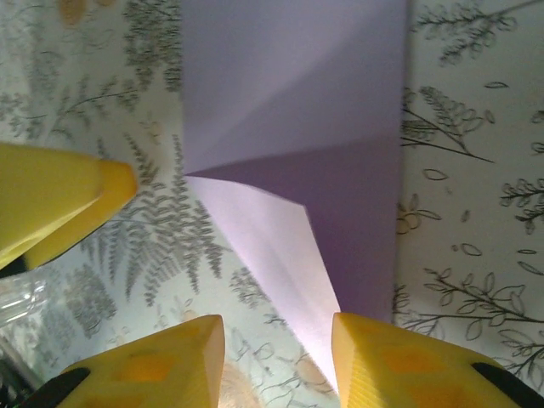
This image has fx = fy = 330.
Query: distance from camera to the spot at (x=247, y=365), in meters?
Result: 0.151
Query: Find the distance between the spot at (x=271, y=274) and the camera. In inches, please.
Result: 5.4
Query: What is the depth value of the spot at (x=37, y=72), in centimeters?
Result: 24.1
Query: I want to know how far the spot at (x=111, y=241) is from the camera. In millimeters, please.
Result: 208
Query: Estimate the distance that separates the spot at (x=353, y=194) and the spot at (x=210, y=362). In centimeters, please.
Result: 6.8
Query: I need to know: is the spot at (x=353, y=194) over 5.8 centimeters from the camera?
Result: Yes
